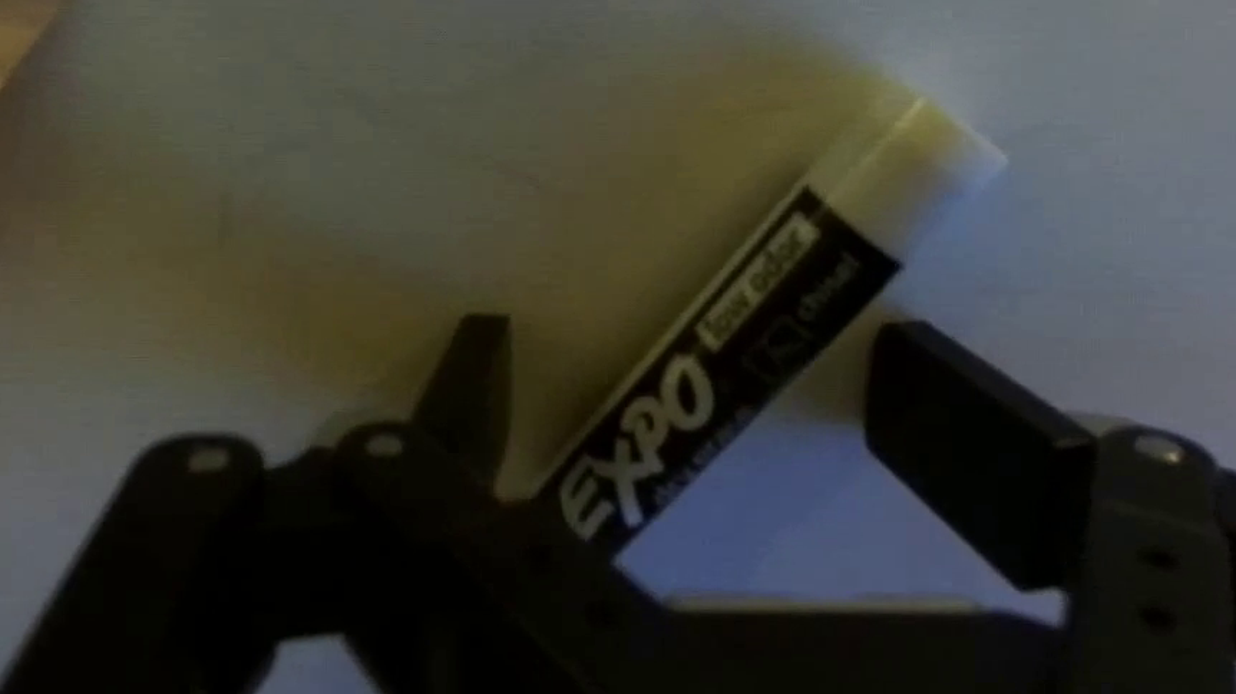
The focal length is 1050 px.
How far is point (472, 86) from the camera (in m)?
0.145
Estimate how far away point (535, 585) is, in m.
0.091
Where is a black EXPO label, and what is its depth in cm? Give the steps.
Pixel: (809, 274)
Endpoints: (668, 339), (755, 416)
Apparent size = sqrt((755 - 668)^2 + (416 - 339)^2) = 116 px
Physical size: about 1.6 cm
Distance from the camera = focal length * physical size / apparent size = 1050 * 1.6 / 116 = 14.5 cm
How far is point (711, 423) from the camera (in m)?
0.146
